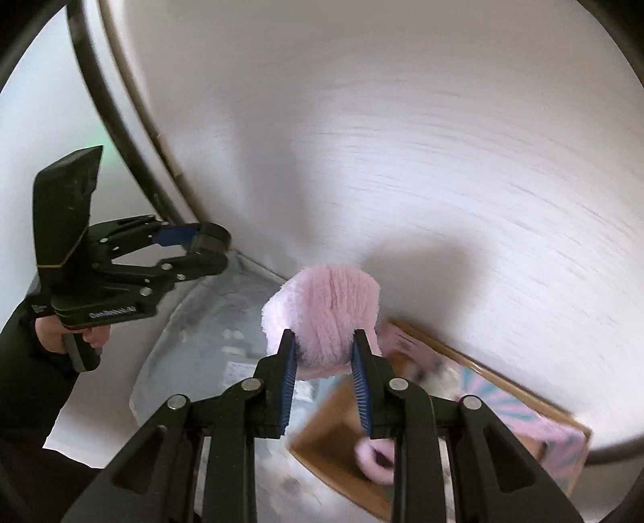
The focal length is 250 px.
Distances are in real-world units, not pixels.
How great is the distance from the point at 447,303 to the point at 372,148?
133 mm

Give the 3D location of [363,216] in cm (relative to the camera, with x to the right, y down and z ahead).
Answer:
(3.1, -4.2, 18.3)

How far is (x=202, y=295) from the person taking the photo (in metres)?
0.40

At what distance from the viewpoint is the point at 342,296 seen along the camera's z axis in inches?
5.11

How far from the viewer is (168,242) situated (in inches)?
6.99

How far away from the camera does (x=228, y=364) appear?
316 millimetres

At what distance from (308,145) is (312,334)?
131 mm

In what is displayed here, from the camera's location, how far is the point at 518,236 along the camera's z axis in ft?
0.34

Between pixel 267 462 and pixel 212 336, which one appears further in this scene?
pixel 212 336

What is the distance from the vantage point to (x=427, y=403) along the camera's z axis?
2.41 inches

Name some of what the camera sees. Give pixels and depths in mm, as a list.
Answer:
- pink-lined cardboard box (334, 429): 236 mm

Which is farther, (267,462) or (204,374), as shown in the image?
(204,374)

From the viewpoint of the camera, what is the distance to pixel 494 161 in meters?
0.09

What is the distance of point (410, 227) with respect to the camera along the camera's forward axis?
6.28 inches

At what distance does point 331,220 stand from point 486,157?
14.2cm

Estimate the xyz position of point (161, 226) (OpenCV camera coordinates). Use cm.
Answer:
(-13.5, -3.8, 17.3)

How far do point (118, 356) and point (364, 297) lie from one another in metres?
0.41
